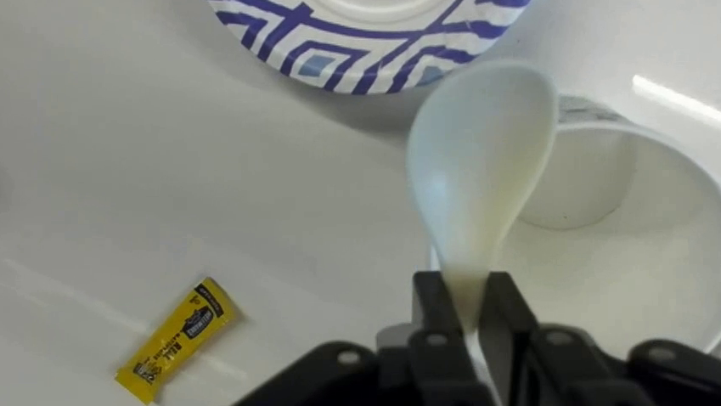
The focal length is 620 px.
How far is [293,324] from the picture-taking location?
34.9 cm

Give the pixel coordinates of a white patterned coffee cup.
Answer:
[633, 265]

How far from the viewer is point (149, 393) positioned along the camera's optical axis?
0.384 meters

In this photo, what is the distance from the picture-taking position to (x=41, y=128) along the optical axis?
1.129 feet

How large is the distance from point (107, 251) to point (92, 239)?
0.45 inches

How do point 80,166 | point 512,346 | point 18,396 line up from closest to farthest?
point 512,346 < point 80,166 < point 18,396

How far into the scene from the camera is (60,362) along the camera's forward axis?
1.331ft

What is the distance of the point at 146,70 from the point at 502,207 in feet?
0.744

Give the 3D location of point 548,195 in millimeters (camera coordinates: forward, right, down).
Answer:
(283, 85, -3)

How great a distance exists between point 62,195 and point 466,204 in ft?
0.935

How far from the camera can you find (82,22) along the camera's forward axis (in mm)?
315

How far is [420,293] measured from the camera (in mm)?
155

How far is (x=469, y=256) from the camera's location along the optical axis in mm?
155

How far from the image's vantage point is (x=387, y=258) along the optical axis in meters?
0.320

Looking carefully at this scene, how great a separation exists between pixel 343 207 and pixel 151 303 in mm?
141

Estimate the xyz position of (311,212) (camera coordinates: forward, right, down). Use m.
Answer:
(0.321, -0.026, 0.005)

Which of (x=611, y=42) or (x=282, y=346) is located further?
(x=282, y=346)

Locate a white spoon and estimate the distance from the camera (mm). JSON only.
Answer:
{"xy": [481, 147], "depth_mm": 148}

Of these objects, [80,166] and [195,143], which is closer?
[195,143]
